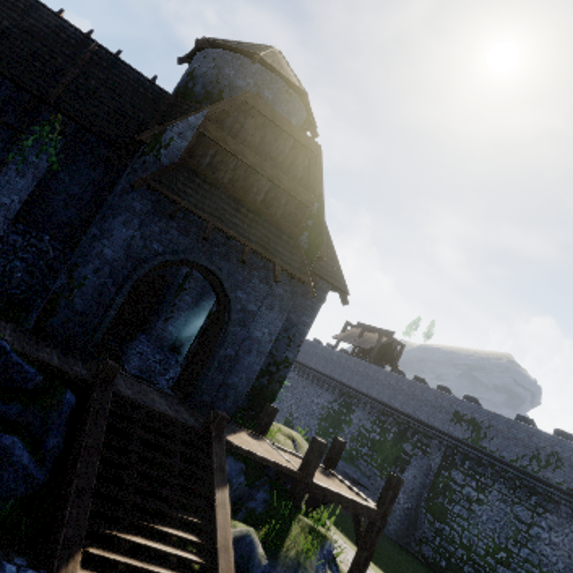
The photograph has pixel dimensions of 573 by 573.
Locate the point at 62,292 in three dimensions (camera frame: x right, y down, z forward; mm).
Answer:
(-5857, 78, 13623)

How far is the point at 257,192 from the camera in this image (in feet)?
52.1

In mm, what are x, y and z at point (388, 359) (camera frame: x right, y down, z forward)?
(9882, 6705, 51884)

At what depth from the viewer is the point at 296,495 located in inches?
566

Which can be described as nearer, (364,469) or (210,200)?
(210,200)

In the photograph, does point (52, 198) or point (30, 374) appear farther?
point (52, 198)

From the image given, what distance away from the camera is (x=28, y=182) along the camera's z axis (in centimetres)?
1543

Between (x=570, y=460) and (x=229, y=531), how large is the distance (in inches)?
1023

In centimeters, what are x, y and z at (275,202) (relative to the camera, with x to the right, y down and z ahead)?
(-38, -276, 1619)

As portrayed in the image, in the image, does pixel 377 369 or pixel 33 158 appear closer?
pixel 33 158

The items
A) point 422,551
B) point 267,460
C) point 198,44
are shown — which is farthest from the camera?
point 422,551

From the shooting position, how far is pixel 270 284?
644 inches

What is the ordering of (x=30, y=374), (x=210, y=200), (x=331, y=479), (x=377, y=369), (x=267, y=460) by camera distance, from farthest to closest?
1. (x=377, y=369)
2. (x=331, y=479)
3. (x=210, y=200)
4. (x=267, y=460)
5. (x=30, y=374)

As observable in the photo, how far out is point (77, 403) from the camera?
441 inches

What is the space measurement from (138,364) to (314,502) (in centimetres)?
926

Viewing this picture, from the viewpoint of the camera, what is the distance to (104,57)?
1728 centimetres

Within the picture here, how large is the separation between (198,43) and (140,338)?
44.2ft

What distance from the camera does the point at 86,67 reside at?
16.6 m

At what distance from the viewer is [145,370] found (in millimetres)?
22718

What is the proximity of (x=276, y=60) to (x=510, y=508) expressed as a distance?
28.6 m

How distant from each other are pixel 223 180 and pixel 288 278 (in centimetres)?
369

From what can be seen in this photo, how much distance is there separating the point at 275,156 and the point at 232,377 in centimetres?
690

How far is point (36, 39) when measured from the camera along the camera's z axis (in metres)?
15.7
